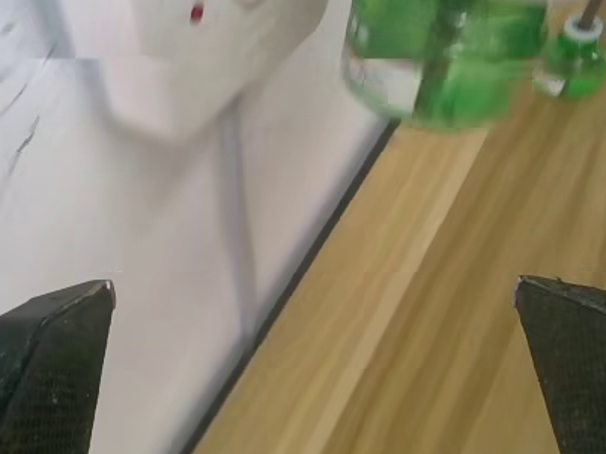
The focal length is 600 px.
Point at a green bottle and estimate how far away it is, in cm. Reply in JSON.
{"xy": [439, 56], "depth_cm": 11.9}
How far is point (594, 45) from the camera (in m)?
0.345
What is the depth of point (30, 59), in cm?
13.4
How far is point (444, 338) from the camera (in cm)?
31.0
